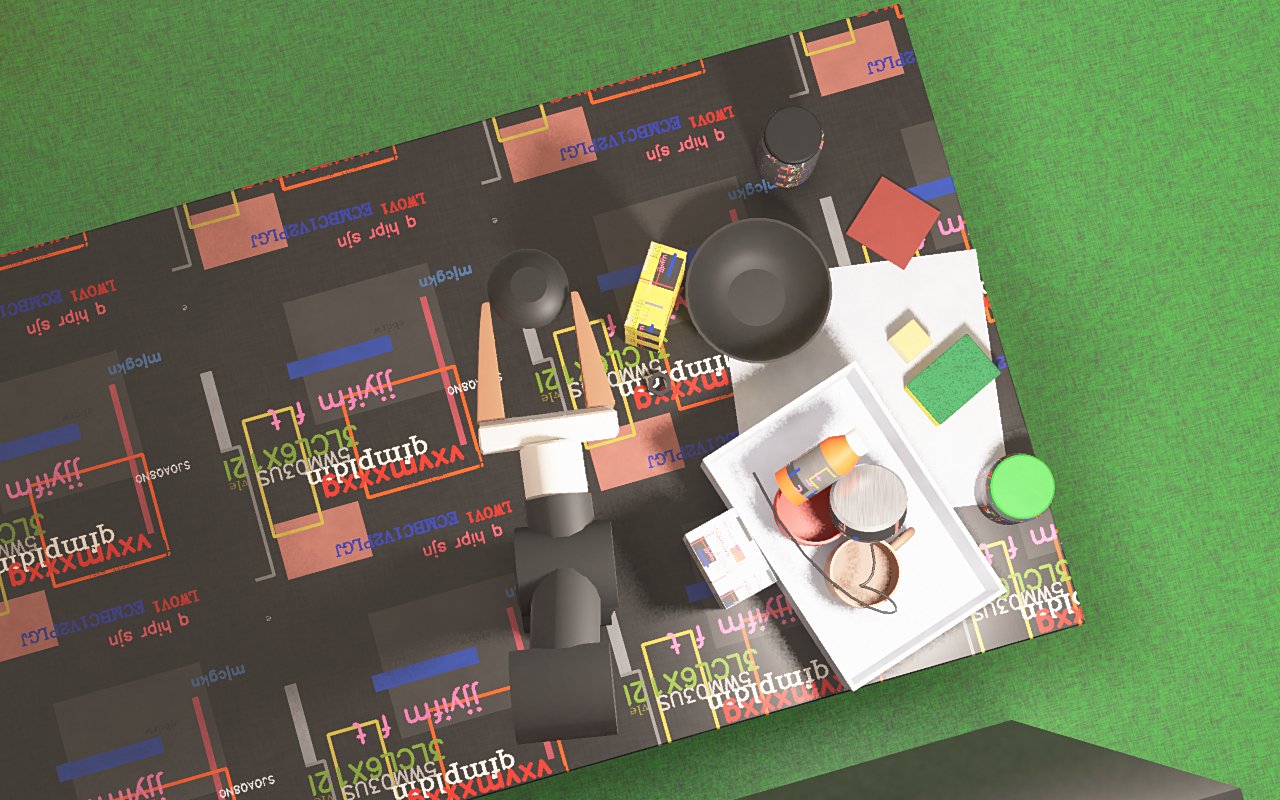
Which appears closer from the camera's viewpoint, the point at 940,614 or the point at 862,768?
the point at 940,614

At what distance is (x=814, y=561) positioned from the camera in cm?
273.3

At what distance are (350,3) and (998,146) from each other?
1.03m

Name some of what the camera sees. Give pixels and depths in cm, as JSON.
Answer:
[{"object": "jar", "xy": [1014, 489], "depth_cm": 262.4}]

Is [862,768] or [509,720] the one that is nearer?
[509,720]

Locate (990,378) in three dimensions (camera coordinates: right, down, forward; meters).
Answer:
(0.397, -0.024, 2.716)

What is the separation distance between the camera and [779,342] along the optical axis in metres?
2.74

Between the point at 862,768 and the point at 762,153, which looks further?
the point at 862,768

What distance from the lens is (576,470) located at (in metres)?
2.37

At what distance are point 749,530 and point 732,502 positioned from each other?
3.6 cm

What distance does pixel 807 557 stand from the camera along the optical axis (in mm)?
2642

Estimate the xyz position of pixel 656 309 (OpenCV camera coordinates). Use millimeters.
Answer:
(18, -97, 2580)

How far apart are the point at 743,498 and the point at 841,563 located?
13.4 centimetres

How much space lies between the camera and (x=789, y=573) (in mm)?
2732

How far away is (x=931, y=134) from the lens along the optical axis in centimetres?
278.0

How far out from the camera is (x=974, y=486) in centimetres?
273.4

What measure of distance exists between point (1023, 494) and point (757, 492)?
0.31 m

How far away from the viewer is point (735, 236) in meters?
2.73
